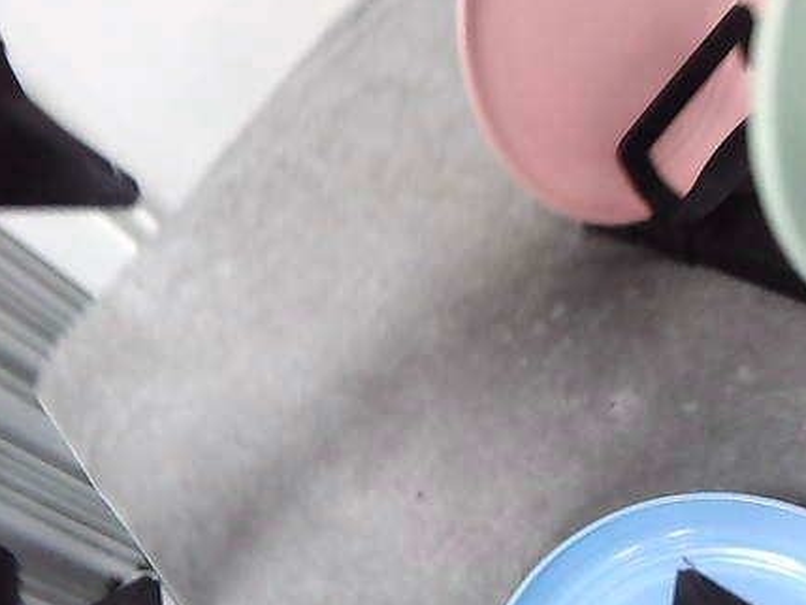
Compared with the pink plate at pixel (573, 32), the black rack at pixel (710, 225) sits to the right in the photo.
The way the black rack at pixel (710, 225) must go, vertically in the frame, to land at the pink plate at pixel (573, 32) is up.
